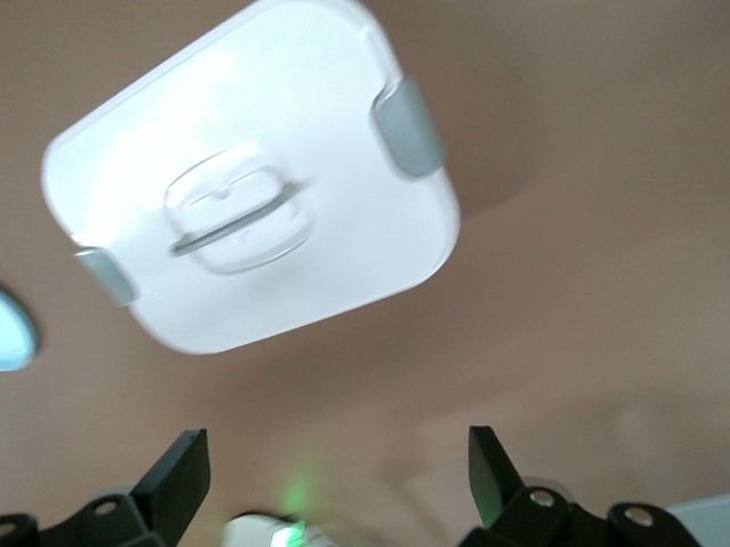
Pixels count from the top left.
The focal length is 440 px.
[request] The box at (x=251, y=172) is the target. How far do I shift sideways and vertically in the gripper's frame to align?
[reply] left by 3.1 inches; up by 4.7 inches
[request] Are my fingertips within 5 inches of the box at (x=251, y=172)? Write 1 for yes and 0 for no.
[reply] 0
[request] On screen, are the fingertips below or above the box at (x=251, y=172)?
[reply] below
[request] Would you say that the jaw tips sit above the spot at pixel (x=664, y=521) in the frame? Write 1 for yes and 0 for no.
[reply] 1
